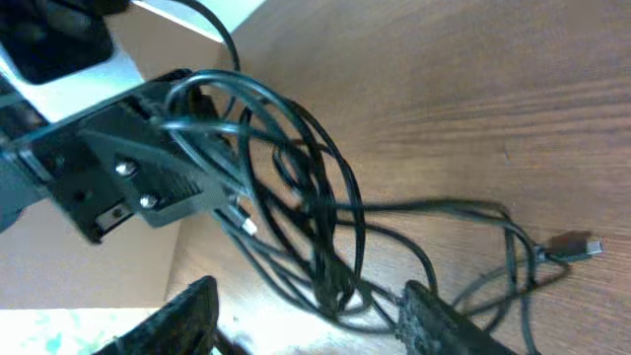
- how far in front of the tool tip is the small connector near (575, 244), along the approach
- 99 mm
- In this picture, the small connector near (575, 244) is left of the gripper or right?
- right
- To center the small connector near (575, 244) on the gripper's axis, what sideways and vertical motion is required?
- right by 170 mm, down by 55 mm
